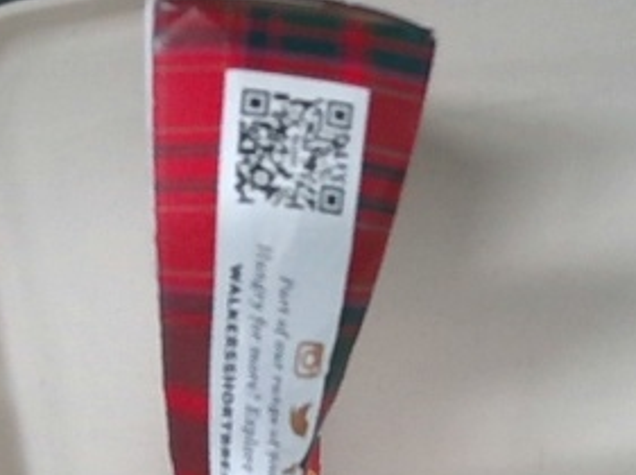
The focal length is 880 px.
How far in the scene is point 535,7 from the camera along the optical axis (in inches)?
9.37

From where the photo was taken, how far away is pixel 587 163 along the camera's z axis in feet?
0.782

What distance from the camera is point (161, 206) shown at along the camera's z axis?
0.110 meters

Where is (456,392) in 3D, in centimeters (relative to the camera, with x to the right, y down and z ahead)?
(3.7, 4.2, 23.8)

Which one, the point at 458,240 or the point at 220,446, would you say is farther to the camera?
the point at 458,240

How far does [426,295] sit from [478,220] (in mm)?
24

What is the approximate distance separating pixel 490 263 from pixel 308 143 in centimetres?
14.2

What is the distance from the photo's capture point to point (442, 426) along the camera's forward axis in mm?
238

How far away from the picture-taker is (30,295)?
236mm

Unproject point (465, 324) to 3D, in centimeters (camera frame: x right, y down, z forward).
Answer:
(4.0, 2.4, 23.8)

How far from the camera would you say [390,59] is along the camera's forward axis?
106mm

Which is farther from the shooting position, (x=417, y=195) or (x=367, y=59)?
(x=417, y=195)

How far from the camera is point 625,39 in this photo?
23.9 cm

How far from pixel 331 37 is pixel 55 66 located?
5.98 inches

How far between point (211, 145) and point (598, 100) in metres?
0.161

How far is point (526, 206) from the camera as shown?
0.238 m

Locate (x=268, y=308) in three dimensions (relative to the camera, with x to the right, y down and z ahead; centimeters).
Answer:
(-0.6, 0.9, 10.9)

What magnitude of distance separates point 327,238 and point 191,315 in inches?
0.78

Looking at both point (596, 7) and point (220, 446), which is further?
point (596, 7)

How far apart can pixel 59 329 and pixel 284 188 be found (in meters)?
0.149

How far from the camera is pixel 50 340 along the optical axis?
0.236 m
